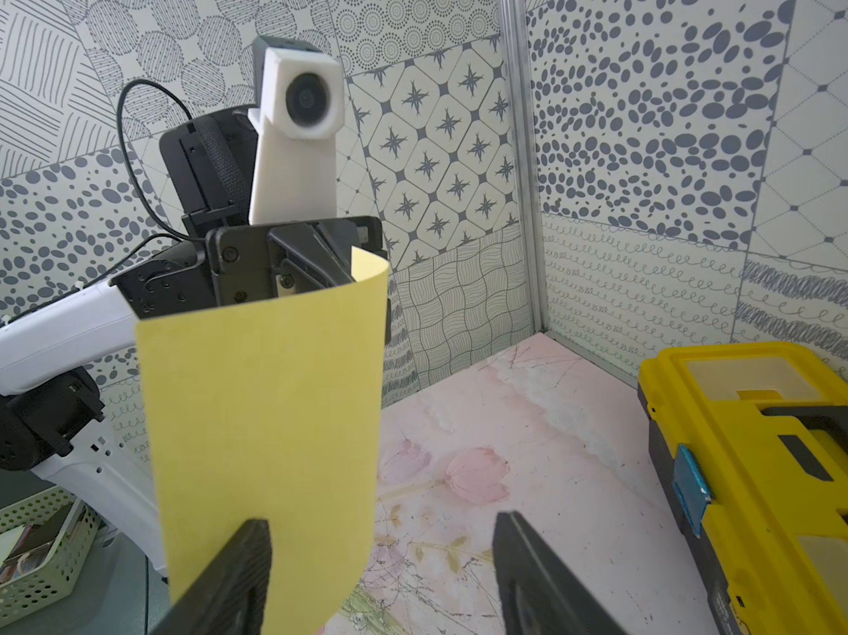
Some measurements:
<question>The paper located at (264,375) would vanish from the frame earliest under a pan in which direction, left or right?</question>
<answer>right</answer>
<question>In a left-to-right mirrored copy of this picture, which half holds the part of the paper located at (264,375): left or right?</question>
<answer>right</answer>
